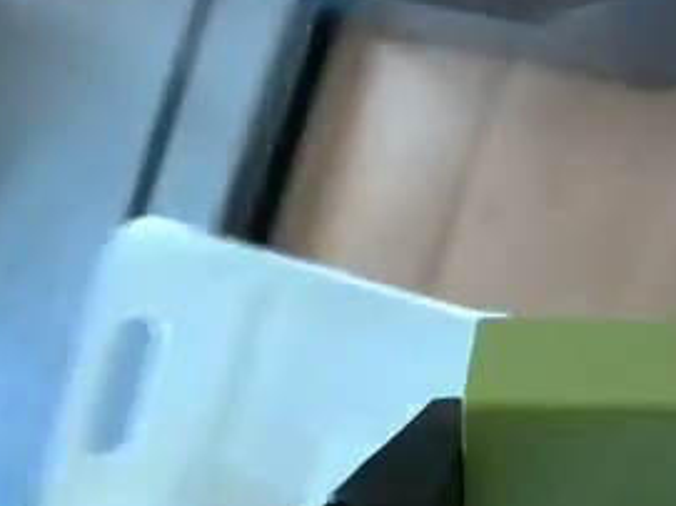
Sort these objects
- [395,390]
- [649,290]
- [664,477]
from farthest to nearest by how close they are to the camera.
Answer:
[395,390], [649,290], [664,477]

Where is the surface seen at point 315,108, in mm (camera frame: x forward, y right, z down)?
(388, -8, -66)

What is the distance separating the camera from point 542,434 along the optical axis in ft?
0.28

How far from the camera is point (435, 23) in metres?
0.32

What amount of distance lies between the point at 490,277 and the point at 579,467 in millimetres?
227

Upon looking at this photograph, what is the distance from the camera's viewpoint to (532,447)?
85 millimetres

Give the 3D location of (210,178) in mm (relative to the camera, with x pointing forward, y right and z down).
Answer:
(435, -61, -37)

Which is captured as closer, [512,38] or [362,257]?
[512,38]

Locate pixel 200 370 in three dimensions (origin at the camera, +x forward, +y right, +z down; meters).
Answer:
(0.367, -0.057, 0.051)

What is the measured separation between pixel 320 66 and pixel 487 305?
0.15 m

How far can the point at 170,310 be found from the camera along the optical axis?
0.35 meters

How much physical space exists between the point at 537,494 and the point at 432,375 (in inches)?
9.08

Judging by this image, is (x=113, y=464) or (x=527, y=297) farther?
(x=113, y=464)

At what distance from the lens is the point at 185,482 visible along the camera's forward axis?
14.65 inches

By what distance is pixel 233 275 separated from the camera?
365 millimetres

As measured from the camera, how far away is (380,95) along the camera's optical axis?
364 mm

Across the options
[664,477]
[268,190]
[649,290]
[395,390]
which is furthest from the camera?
[268,190]

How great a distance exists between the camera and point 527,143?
30.8cm

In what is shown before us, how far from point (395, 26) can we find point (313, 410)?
0.17m

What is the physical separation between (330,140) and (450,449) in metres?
0.30

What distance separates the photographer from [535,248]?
29.8 cm

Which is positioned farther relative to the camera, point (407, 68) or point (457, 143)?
point (407, 68)

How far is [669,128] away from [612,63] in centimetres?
3.2
